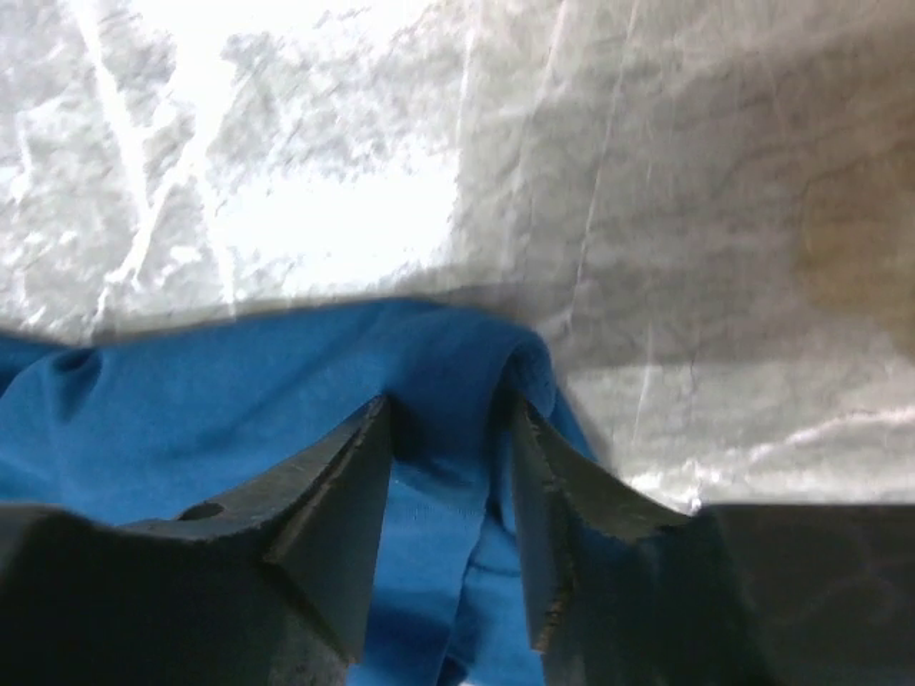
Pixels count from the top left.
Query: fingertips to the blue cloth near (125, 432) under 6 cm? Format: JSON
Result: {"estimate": false}
